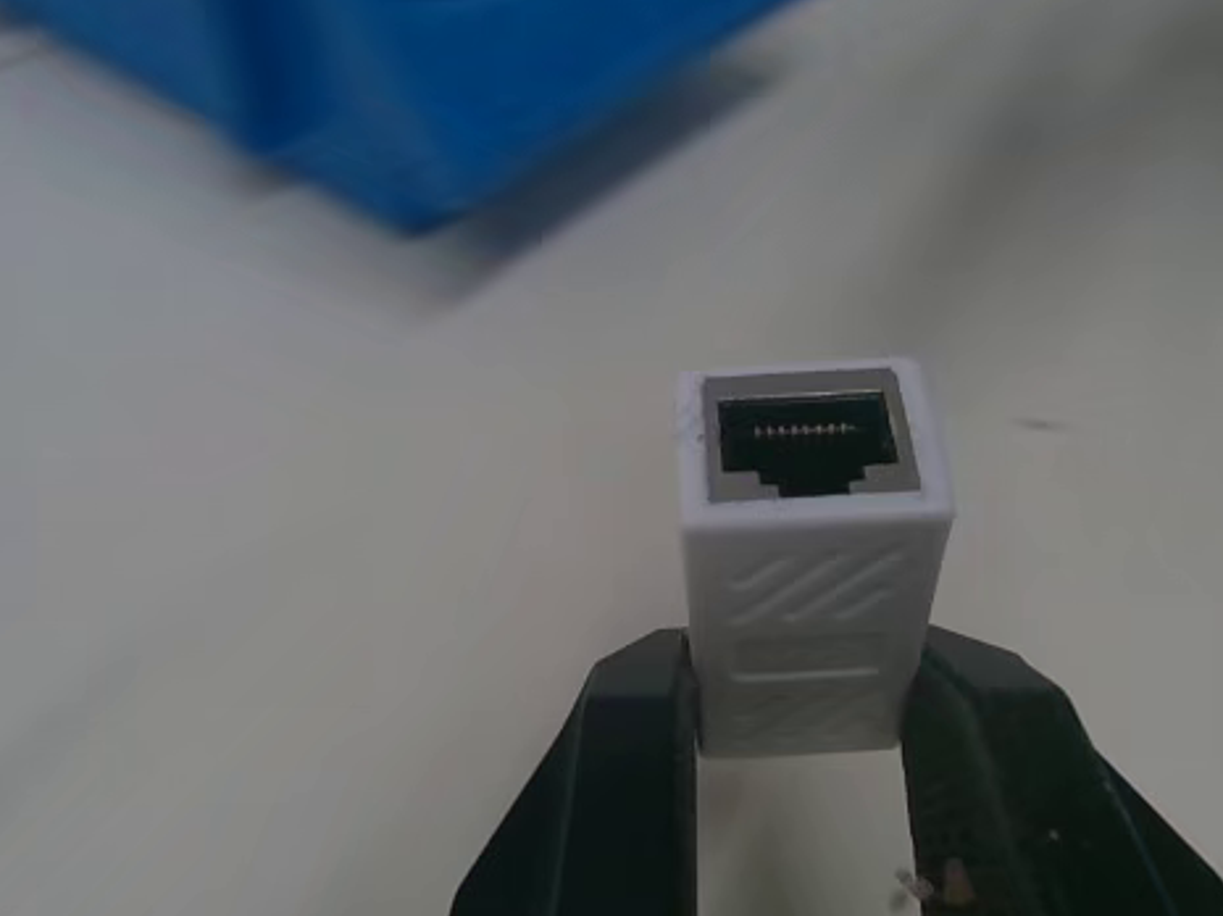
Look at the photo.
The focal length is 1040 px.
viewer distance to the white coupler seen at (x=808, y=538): 8 cm
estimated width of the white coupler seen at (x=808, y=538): 2 cm
